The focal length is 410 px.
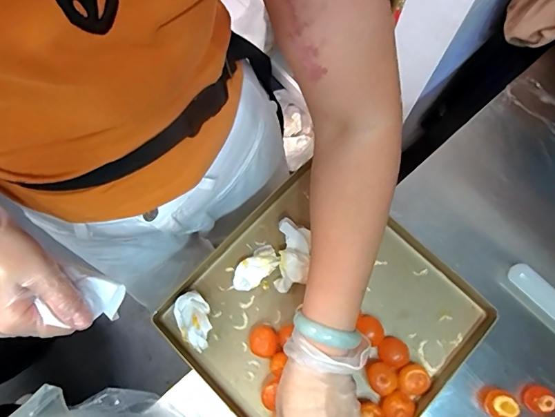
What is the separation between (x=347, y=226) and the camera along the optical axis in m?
0.32

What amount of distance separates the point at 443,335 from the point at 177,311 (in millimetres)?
307

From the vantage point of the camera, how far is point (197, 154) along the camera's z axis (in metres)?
0.39

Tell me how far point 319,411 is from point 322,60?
0.29 meters

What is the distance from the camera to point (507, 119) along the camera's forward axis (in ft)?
2.75

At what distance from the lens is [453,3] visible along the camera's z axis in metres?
0.61

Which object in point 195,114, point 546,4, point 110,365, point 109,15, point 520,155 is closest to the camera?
point 109,15

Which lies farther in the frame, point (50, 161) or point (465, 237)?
point (465, 237)

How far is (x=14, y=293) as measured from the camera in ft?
0.97

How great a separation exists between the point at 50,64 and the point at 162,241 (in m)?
0.37

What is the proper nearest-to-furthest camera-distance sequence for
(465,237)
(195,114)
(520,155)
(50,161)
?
(50,161)
(195,114)
(520,155)
(465,237)

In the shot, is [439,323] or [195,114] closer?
[195,114]

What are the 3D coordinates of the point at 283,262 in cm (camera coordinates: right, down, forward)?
(0.7, 6.3, 47.9)

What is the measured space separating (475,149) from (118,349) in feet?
3.87

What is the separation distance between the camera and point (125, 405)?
442 mm

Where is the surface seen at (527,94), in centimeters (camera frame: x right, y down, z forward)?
(33.7, -15.3, 55.0)

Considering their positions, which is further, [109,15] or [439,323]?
[439,323]

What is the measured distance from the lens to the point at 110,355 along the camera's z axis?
4.214ft

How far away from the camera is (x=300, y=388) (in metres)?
0.37

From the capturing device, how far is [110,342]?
51.25 inches

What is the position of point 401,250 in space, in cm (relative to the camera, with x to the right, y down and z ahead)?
(15.1, 5.2, 49.7)

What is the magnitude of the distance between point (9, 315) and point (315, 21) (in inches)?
11.36

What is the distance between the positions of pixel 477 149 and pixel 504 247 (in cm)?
25.0
